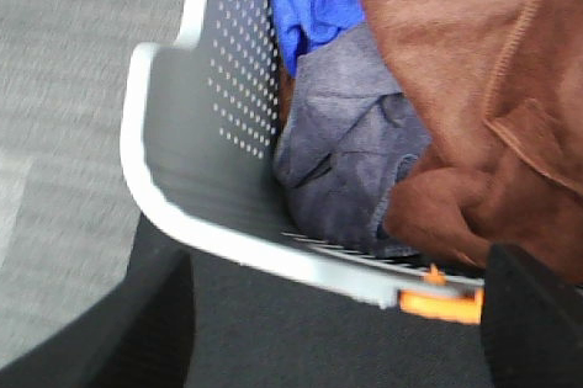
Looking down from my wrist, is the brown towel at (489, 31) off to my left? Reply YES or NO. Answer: NO
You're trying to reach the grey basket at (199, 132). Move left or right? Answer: left
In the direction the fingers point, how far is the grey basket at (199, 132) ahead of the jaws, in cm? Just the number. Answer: 17.4
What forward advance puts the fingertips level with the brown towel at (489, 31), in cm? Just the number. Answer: 21.2
